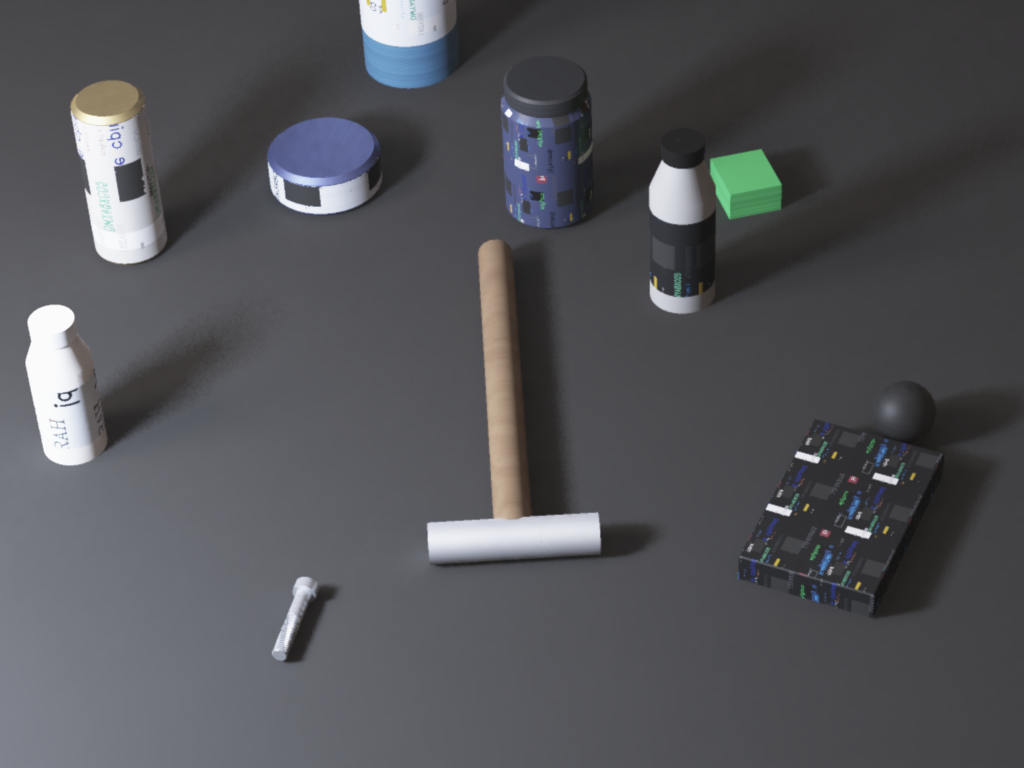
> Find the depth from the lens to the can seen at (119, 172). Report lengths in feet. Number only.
6.3
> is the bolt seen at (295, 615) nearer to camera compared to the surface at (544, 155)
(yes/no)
Yes
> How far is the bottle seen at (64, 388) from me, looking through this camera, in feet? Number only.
5.8
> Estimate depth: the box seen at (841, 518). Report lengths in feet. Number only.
5.6
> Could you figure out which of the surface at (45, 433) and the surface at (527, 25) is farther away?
surface at (527, 25)
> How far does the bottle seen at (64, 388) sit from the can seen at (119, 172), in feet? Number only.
0.7
